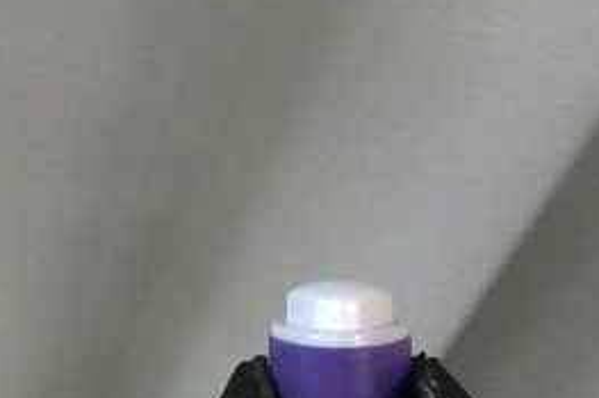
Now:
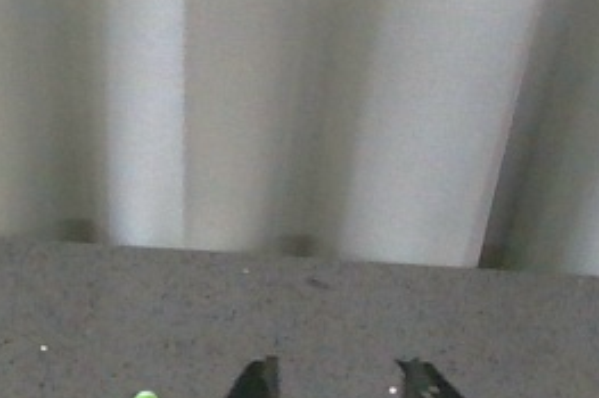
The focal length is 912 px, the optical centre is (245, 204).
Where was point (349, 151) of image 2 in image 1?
out of view
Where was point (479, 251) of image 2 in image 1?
out of view
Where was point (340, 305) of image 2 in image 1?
out of view
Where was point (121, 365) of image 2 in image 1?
out of view
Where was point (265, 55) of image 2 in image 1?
[32, 311]
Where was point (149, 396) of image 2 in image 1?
out of view
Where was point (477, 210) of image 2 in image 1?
out of view
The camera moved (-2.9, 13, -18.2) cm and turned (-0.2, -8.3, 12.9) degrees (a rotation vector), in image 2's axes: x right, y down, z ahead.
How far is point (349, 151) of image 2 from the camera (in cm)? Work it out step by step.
Match in image 1: out of view, so can't triangulate
Depth by eye ~ 56.7 cm
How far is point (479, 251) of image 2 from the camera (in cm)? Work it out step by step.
Match in image 1: out of view, so can't triangulate
Depth by eye ~ 59.5 cm
